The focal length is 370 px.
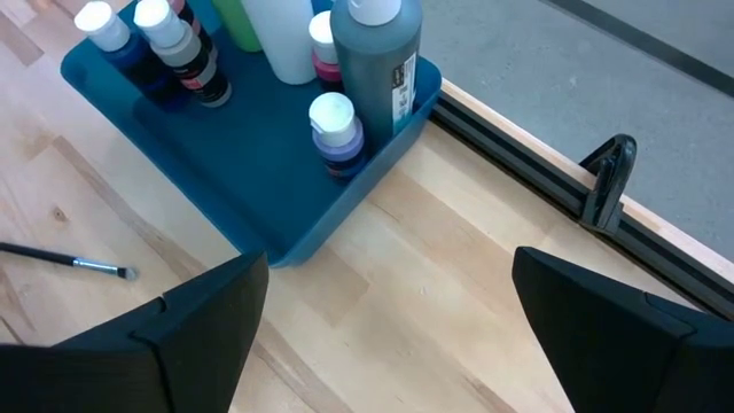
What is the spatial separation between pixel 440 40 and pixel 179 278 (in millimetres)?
1302

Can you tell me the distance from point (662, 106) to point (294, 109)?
136.7cm

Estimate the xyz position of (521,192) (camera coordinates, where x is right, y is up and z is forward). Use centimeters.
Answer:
(12.6, 0.9, 30.0)

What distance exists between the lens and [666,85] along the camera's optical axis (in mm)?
1224

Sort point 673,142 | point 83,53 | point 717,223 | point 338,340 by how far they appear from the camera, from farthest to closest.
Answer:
point 673,142, point 717,223, point 83,53, point 338,340

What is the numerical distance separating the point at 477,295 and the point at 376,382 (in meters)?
0.10

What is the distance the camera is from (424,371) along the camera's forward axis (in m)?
0.27

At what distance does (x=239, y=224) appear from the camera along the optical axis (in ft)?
1.01

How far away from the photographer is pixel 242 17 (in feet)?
1.05

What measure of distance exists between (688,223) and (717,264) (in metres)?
1.07

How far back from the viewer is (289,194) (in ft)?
1.04

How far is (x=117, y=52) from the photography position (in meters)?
0.28

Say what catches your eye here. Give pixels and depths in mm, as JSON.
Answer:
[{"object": "teal tray", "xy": [264, 172], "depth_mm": 325}]

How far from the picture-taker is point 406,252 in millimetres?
293

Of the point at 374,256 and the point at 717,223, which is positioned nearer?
the point at 374,256

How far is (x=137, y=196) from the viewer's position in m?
0.33

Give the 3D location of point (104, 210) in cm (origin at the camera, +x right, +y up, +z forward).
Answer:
(-22.9, -0.6, 32.6)

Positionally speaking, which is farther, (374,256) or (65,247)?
(65,247)
